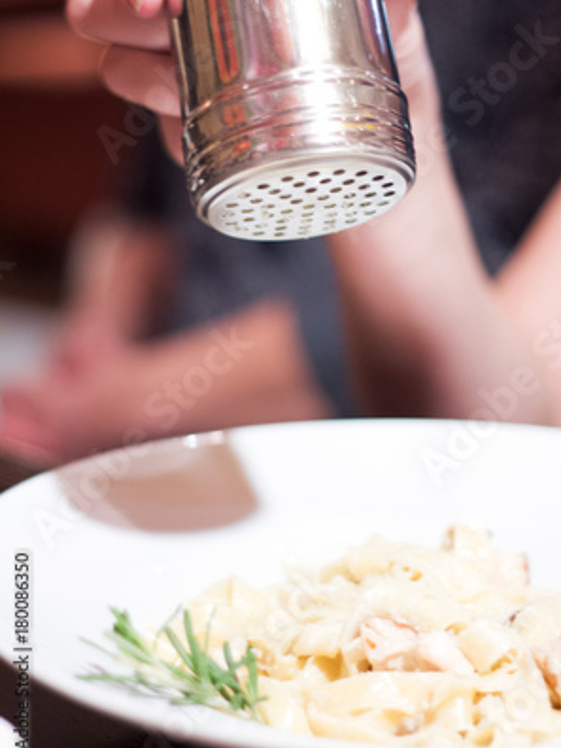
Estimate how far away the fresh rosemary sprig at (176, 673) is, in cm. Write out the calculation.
Edge pixels: (111, 638), (258, 677)
Actual size ≈ 3.7 cm
Size in pixels = sqrt((258 - 111)^2 + (677 - 638)^2) = 152 px
Focal length ≈ 2220 px
Depth = focal length * actual size / size in pixels = 2220 * 3.7 / 152 = 54.0 cm
